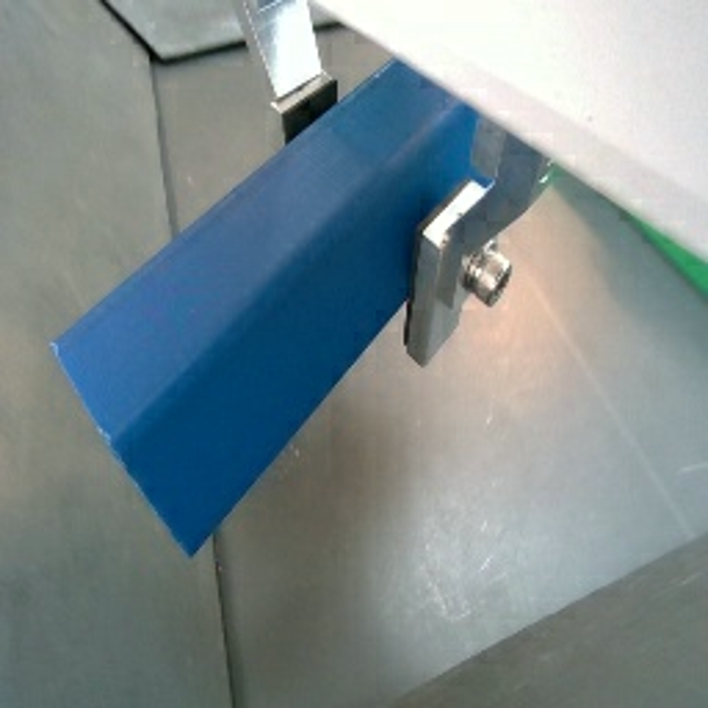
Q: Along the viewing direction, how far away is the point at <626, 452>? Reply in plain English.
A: The photo places the point at <626, 452> at a depth of 259 mm.
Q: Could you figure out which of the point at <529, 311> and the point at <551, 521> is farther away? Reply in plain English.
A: Out of the point at <529, 311> and the point at <551, 521>, the one further from the camera is the point at <529, 311>.
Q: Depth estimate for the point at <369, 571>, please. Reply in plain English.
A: From the viewpoint of this photo, the point at <369, 571> is 230 mm away.
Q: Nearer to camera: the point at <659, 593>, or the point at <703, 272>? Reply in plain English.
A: Between the point at <659, 593> and the point at <703, 272>, the lens is nearest to the point at <659, 593>.
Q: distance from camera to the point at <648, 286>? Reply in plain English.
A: Along the camera's viewing axis, the point at <648, 286> is 319 mm out.
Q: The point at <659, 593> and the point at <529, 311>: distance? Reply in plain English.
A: The actual distance between the point at <659, 593> and the point at <529, 311> is close to 152 mm.
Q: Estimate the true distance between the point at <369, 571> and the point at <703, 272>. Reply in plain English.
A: The point at <369, 571> and the point at <703, 272> are 292 mm apart.
